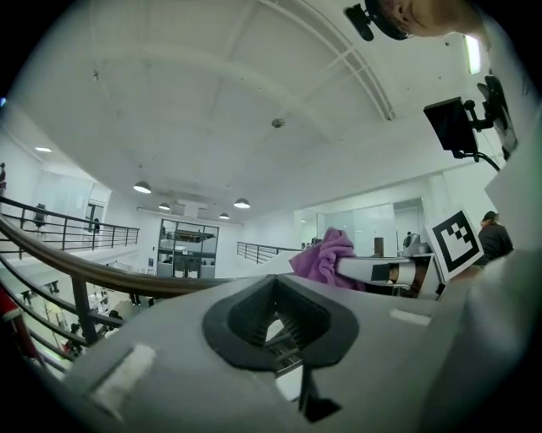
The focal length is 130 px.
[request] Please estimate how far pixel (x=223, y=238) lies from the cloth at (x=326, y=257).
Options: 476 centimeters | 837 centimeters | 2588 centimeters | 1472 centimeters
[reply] 837 centimeters
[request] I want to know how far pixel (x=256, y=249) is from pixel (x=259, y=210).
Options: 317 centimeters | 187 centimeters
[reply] 187 centimeters
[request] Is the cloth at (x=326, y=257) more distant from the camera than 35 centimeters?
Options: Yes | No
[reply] No
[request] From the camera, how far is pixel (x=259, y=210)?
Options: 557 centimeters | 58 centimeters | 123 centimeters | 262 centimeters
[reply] 557 centimeters
